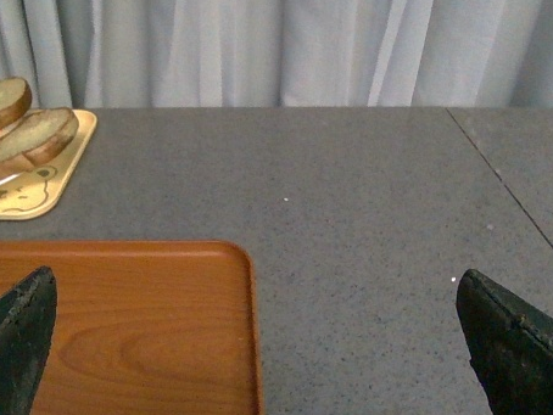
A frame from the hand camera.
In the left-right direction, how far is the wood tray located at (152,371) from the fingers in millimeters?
54 to the left
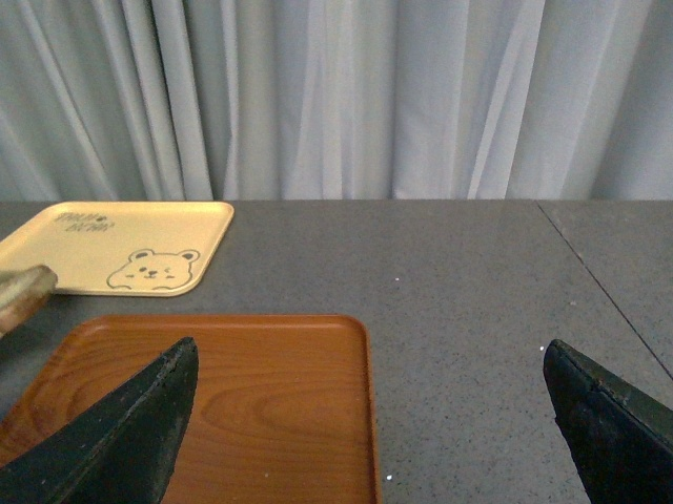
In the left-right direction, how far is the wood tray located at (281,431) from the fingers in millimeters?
54 to the left
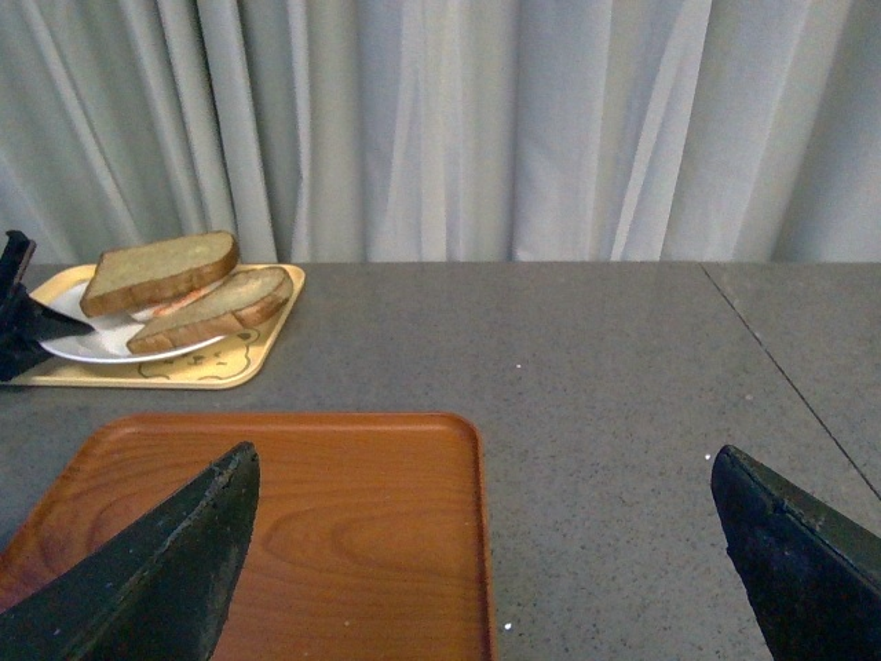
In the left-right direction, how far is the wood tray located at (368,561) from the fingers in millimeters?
54 to the left
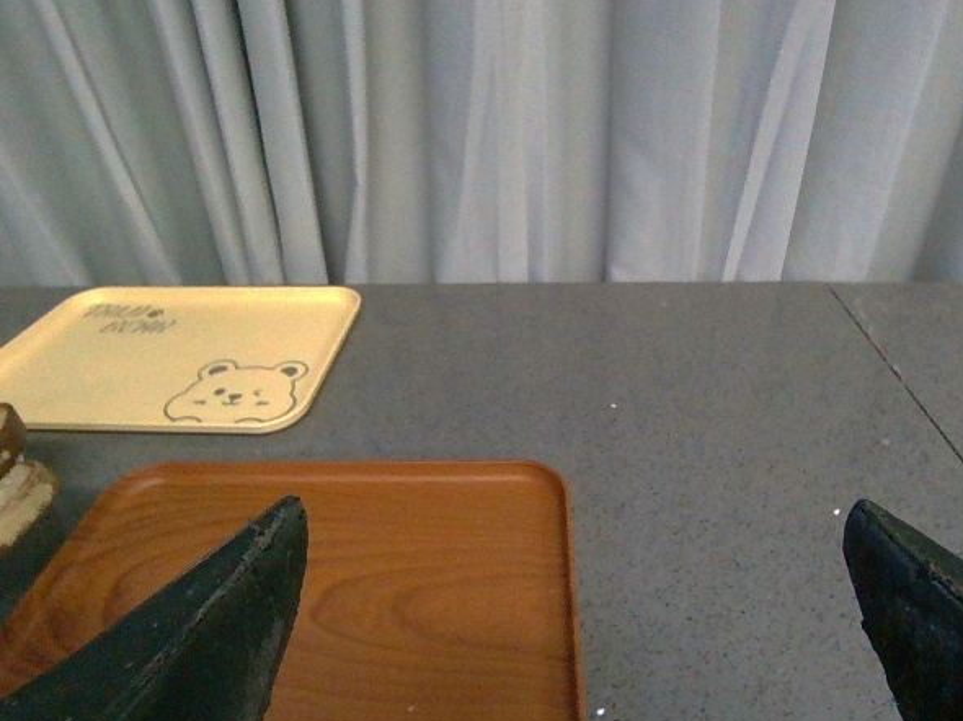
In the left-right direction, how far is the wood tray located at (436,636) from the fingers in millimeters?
54 to the left
